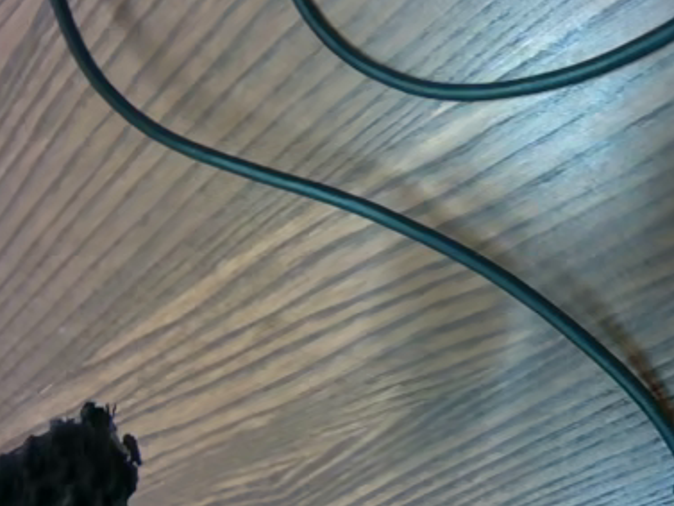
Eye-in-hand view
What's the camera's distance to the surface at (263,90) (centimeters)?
18.4 centimeters
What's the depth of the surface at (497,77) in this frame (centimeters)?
14.9 centimeters
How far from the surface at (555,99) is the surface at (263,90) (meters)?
0.089 meters
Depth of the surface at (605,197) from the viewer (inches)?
5.6 inches
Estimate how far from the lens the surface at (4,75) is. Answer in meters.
0.238 meters
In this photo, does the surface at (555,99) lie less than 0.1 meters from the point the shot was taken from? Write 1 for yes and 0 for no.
0
